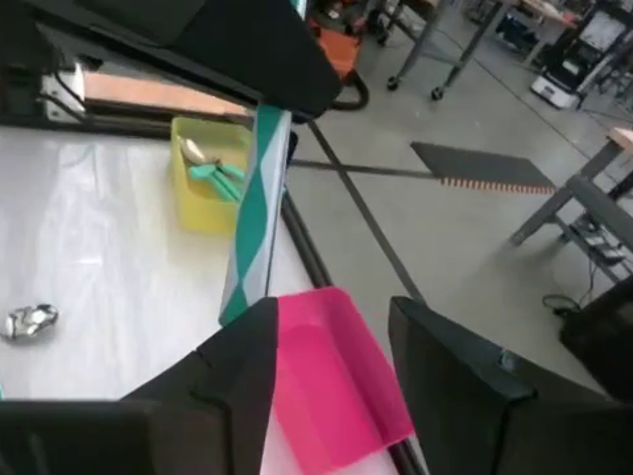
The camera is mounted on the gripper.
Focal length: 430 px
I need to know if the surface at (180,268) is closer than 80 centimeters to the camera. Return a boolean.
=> True
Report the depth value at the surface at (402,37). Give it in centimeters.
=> 495.3 centimeters
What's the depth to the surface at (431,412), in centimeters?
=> 8.3 centimeters
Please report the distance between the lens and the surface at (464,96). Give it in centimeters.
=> 435.7 centimeters
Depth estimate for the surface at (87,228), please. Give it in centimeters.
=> 51.2 centimeters
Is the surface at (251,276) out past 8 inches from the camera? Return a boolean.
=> False
